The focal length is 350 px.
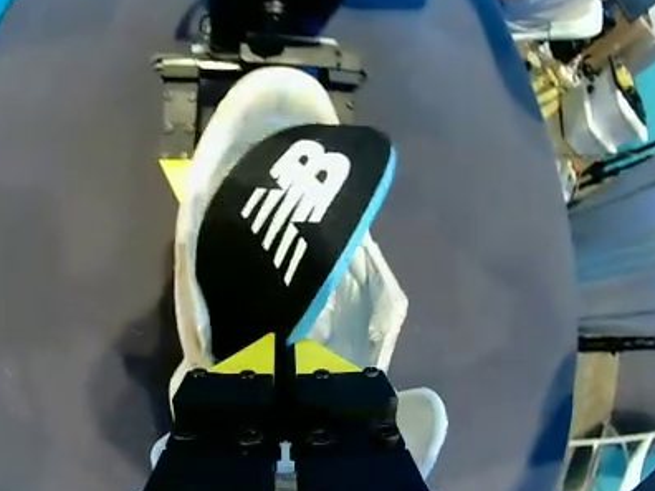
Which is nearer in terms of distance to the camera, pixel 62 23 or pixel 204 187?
pixel 204 187

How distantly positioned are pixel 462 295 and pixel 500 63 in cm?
29.4

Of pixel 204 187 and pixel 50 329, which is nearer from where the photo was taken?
pixel 204 187

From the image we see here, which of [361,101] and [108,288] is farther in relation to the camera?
[361,101]

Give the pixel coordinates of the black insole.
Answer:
(290, 212)

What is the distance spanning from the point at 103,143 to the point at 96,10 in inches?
5.94

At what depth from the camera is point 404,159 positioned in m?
0.284

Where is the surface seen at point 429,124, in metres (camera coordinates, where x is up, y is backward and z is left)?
(0.108, -0.300, -0.096)

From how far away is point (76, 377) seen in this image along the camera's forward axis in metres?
0.182

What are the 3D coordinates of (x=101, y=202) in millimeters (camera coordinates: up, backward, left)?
(26, -205, 156)

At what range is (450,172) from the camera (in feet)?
0.976

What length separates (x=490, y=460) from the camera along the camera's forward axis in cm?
26.8

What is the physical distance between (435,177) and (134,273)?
9.83 inches

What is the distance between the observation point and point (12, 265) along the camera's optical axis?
6.89 inches

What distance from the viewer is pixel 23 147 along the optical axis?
0.612 ft

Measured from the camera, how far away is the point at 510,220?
0.312 meters

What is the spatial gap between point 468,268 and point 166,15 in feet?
1.151

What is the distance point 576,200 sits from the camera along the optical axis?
0.709m
